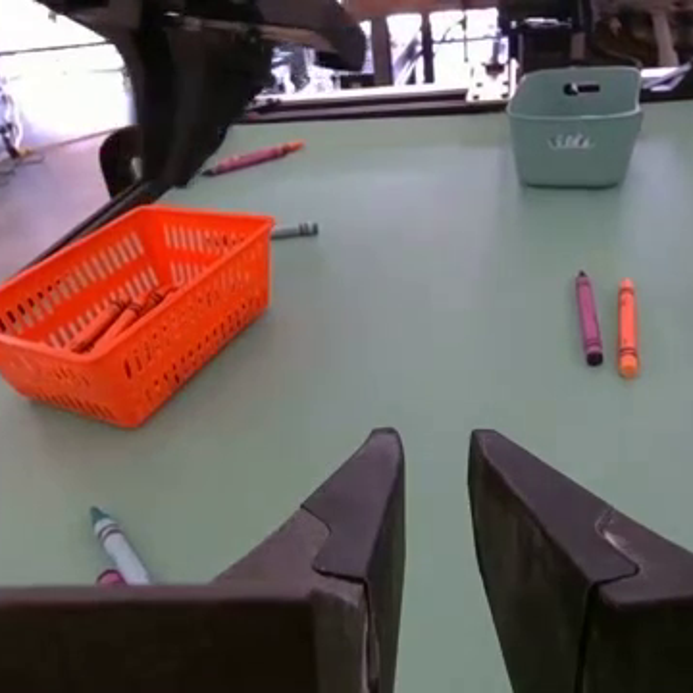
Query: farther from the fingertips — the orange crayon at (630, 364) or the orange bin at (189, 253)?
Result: The orange bin
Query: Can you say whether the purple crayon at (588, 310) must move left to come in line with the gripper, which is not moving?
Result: Yes
